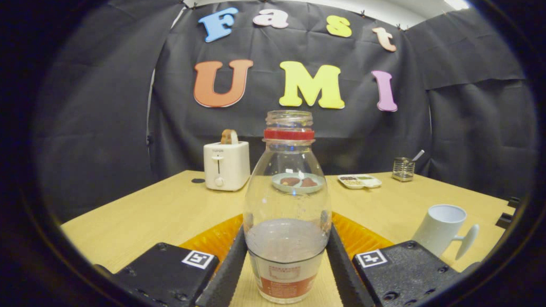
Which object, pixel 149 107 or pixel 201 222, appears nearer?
pixel 201 222

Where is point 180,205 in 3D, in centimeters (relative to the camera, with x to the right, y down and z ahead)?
(-23.5, 15.2, 37.5)

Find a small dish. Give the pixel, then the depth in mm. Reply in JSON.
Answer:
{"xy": [359, 181], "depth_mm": 602}

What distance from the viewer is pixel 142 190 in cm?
44.0

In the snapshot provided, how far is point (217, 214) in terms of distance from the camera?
348 millimetres

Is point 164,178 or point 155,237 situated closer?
point 155,237

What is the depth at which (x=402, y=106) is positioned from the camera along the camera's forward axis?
0.85m

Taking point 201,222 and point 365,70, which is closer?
point 201,222

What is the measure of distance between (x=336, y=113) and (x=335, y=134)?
0.13m

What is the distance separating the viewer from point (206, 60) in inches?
30.66

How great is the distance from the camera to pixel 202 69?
77.8cm

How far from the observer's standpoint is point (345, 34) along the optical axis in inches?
31.92

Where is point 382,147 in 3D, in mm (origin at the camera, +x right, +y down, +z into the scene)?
(636, -33, 863)

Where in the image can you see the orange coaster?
[359, 237]

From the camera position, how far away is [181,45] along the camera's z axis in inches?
28.63

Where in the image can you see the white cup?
[442,229]

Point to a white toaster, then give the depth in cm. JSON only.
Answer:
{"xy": [226, 165], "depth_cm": 52.1}

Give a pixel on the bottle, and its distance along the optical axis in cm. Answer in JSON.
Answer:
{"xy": [286, 205], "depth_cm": 9.0}

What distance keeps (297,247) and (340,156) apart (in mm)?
828

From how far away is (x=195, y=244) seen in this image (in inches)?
3.39

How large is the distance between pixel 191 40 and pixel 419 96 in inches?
62.21

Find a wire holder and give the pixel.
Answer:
(403, 169)

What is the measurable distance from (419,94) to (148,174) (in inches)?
70.92
